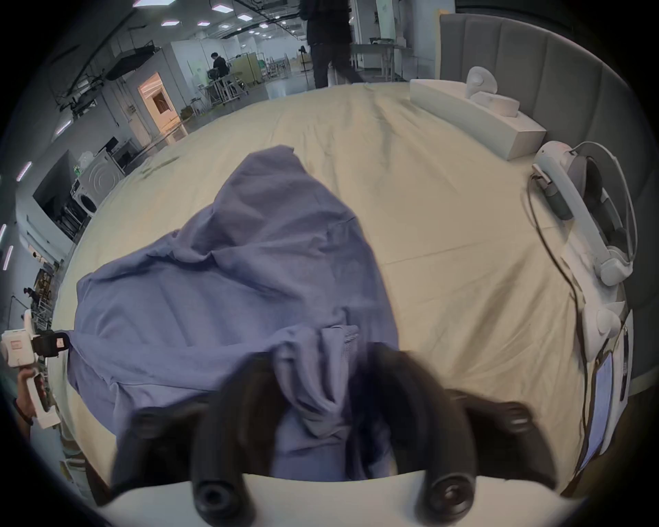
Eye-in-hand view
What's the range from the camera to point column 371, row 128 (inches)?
The depth is 10.7 inches.

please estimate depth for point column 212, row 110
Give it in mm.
Somewhere near 3306 millimeters.

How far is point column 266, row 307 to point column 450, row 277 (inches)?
That's roughly 5.6 inches.

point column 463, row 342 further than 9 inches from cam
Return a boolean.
False

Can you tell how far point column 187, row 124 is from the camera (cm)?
335.6 centimeters.

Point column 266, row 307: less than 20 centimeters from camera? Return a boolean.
True

